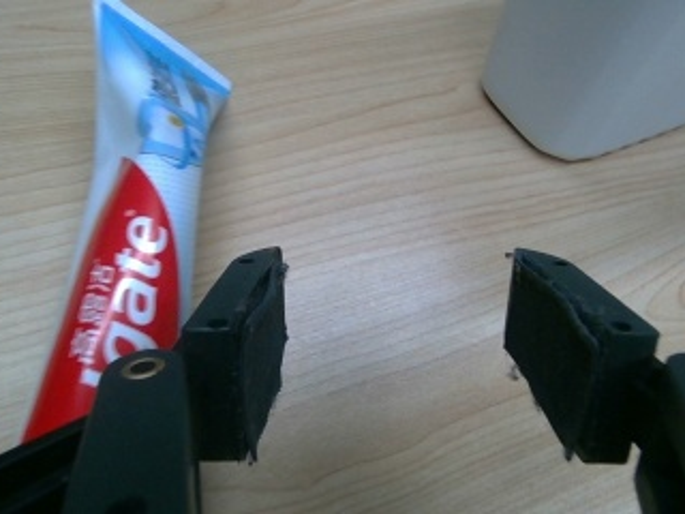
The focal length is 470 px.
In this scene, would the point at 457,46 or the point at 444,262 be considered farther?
the point at 457,46

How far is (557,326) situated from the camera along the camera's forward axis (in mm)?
81

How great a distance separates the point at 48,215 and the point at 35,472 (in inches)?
5.28

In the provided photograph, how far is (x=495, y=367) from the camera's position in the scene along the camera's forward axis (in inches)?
5.88

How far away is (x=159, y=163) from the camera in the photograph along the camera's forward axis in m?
0.14

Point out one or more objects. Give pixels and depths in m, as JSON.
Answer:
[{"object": "toothpaste tube", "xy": [133, 247], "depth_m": 0.120}]

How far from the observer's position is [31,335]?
146 mm

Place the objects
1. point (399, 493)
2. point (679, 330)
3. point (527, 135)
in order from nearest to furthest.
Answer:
point (399, 493) < point (679, 330) < point (527, 135)

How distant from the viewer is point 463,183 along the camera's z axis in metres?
0.19

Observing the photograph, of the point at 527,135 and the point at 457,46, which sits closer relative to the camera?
the point at 527,135

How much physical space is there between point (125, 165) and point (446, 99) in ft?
0.48

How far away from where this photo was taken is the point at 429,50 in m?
0.24

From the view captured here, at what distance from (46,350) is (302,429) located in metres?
0.08

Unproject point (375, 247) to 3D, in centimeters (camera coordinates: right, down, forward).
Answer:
(1.2, -0.4, 17.1)

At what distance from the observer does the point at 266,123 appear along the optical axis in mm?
202

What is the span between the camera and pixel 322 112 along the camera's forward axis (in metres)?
0.21

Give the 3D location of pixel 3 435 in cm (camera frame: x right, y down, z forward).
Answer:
(-9.4, 5.0, 13.1)

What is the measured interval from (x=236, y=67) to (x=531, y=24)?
131 mm
